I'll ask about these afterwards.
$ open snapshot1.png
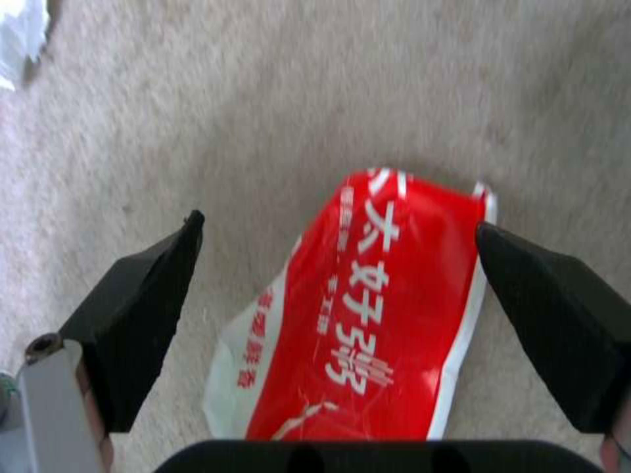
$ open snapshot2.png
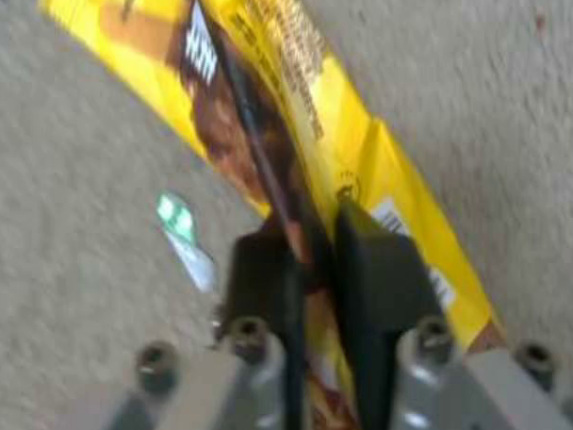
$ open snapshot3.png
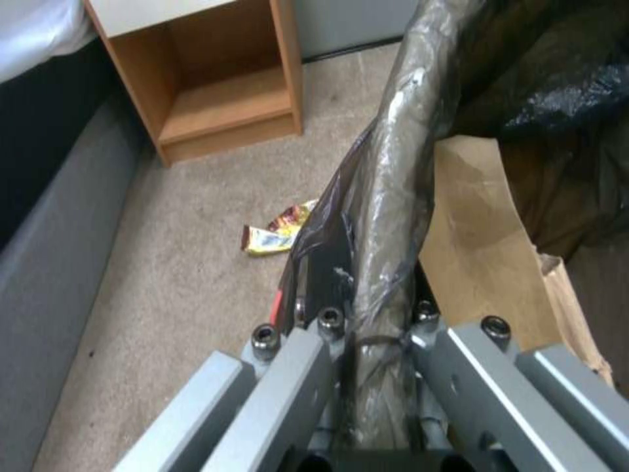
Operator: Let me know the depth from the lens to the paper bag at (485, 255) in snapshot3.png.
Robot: 7.1 inches
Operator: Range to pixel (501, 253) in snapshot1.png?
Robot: 4.2 inches
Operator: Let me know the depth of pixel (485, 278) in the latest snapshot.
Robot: 7.2 inches
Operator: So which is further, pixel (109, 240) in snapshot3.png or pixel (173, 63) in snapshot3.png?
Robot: Pixel (173, 63) in snapshot3.png
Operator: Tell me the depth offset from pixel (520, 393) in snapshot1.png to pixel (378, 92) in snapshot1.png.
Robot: 1.1 inches
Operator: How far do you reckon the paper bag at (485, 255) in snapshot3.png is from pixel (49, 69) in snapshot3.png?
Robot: 30.0 inches
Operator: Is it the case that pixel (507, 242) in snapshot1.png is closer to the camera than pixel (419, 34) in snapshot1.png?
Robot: Yes
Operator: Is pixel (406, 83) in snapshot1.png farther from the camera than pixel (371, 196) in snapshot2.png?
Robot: Yes
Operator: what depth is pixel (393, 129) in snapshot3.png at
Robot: 4.5 inches
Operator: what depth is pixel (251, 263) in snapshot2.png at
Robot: 4.1 inches
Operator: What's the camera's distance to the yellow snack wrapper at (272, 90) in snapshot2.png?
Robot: 4.5 inches
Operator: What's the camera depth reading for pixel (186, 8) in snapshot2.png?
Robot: 4.7 inches
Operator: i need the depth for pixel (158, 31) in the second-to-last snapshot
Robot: 4.7 inches
